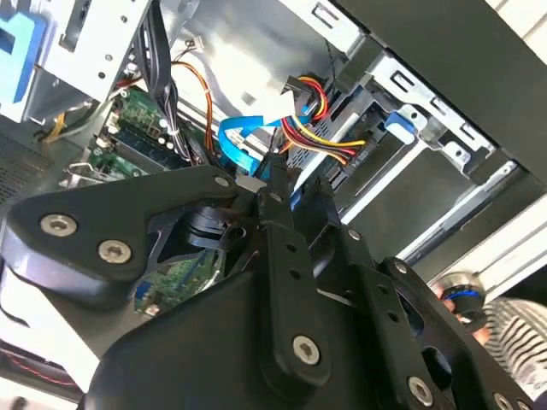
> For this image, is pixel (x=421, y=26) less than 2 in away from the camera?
No.
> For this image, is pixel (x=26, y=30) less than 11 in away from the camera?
Yes.
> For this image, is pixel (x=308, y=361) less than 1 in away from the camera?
No.
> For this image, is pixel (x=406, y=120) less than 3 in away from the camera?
No.
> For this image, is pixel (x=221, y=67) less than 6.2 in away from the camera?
No.
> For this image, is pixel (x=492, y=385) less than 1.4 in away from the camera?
No.
